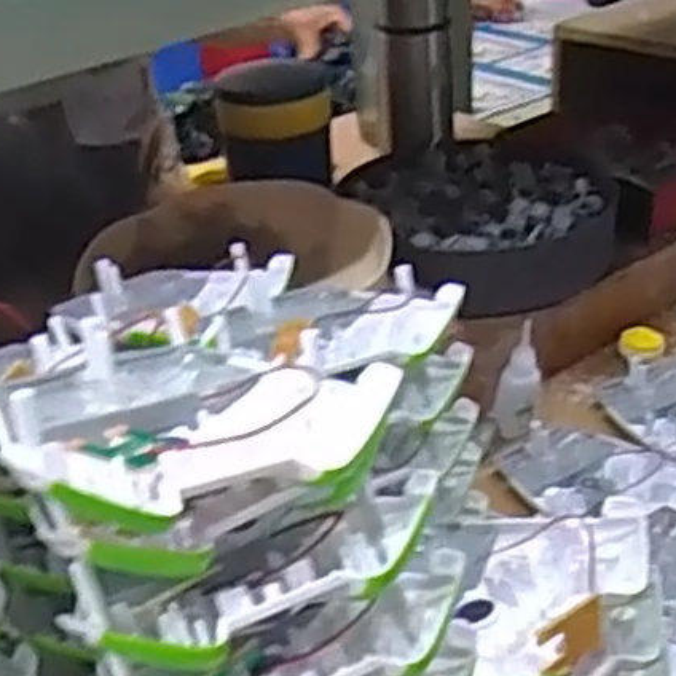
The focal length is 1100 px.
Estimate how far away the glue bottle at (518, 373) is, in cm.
74.1
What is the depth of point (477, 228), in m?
0.833
